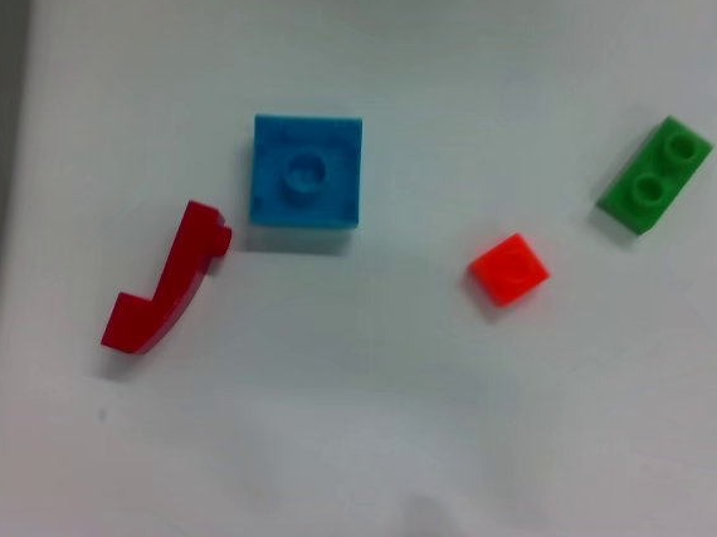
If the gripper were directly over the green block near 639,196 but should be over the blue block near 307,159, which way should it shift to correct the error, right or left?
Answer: left
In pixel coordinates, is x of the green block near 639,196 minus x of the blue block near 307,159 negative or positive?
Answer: positive
